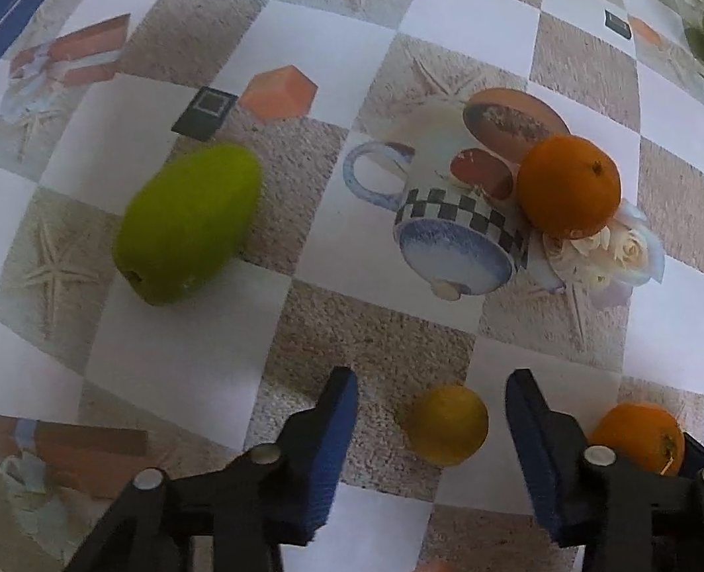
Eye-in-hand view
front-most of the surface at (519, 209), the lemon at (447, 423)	the lemon at (447, 423)
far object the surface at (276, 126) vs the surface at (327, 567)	the surface at (276, 126)
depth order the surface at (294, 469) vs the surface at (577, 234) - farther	the surface at (577, 234)
